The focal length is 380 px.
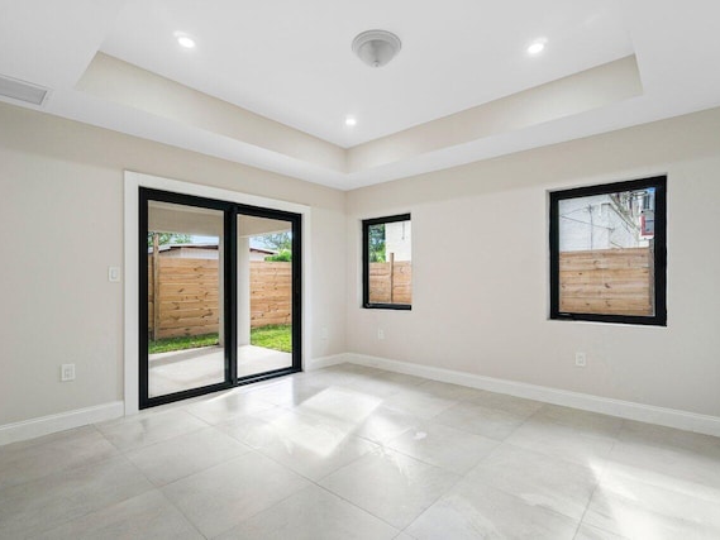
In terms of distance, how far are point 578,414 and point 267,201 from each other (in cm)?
375

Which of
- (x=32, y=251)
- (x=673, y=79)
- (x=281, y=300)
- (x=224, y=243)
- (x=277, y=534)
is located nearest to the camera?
(x=277, y=534)

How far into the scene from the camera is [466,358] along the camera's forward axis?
4046mm

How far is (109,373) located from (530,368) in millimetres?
3741

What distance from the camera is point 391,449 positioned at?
8.42 feet

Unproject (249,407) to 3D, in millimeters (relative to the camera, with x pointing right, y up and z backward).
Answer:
(-987, -1241, -3434)

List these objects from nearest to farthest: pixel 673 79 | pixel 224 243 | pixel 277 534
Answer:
1. pixel 277 534
2. pixel 673 79
3. pixel 224 243

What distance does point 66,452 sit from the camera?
259cm

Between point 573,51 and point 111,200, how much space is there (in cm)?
374

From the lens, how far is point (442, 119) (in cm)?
366

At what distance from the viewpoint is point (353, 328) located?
5231 mm

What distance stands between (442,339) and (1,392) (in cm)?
378

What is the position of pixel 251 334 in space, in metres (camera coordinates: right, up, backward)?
(-1.52, -0.90, -5.35)

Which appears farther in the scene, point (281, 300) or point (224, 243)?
point (281, 300)

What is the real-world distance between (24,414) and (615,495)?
3879 millimetres

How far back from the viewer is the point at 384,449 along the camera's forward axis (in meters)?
2.57

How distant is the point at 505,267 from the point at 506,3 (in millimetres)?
2289

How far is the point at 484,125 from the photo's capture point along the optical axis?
3360 millimetres

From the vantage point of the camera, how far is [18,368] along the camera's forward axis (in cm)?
278

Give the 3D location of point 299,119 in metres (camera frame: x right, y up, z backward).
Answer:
(-0.60, 1.49, -3.76)

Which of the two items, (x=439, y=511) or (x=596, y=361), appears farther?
(x=596, y=361)

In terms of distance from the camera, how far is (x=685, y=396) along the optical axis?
9.19 ft

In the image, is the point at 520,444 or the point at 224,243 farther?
the point at 224,243
